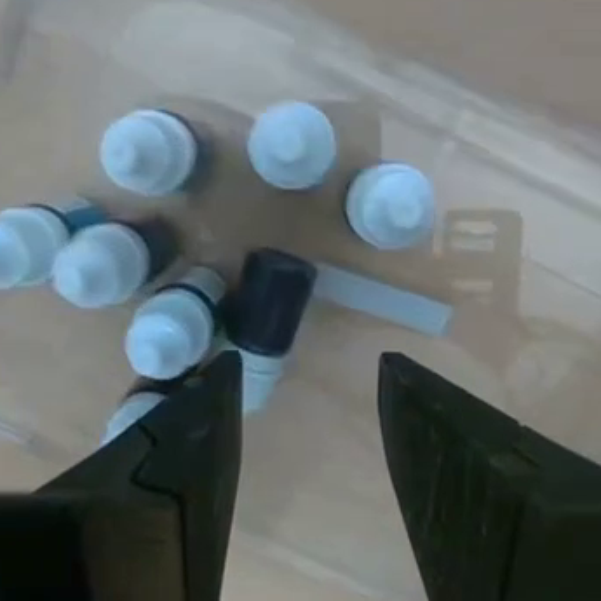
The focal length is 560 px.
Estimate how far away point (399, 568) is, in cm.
17.8
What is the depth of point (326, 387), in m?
0.164
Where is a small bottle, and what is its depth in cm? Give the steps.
Location: (291, 141)
Endpoints: (292, 101), (292, 189)
Apparent size = 189 - 101 = 88 px
Physical size ≈ 1.8 cm
Depth = focal length · physical size / apparent size = 560 · 1.8 / 88 = 11.5 cm
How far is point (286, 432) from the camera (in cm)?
16.9
